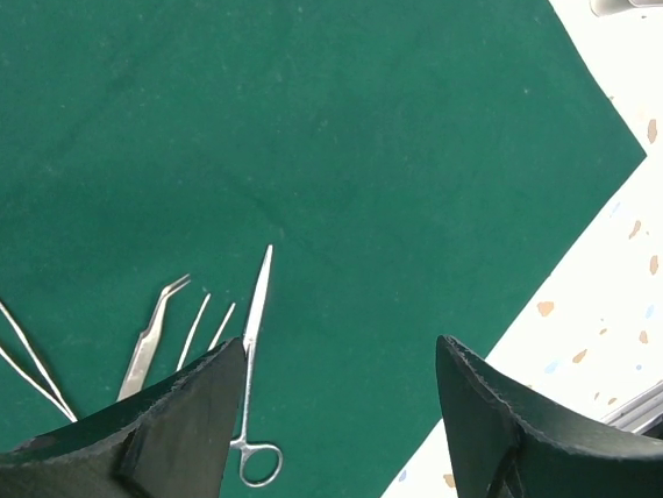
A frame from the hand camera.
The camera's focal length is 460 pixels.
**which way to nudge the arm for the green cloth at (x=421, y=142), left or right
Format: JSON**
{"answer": "right"}

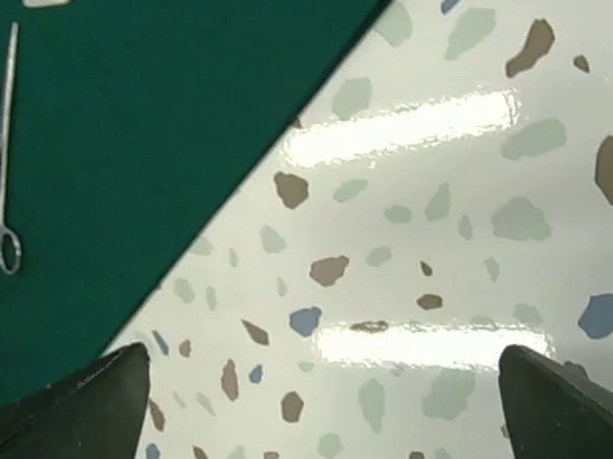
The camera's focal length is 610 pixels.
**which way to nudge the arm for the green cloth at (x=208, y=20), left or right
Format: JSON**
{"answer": "left"}

